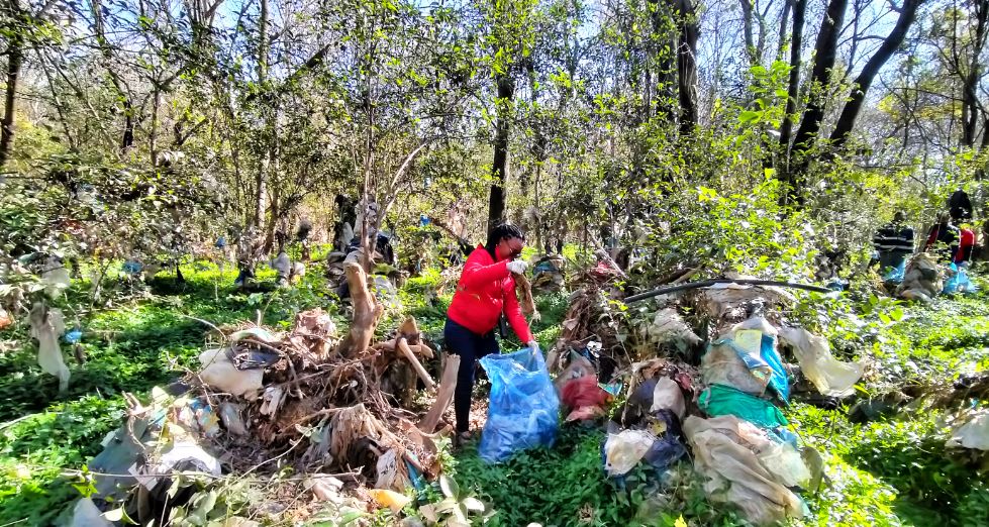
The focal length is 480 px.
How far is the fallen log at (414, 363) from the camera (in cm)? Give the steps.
Edges: (397, 337), (434, 391)
Actual size ≈ 46.6 cm
Size in pixels = √((434 − 397)² + (391 − 337)²) = 65 px
Depth = focal length × actual size / size in pixels = 480 × 46.6 / 65 = 344.1 cm
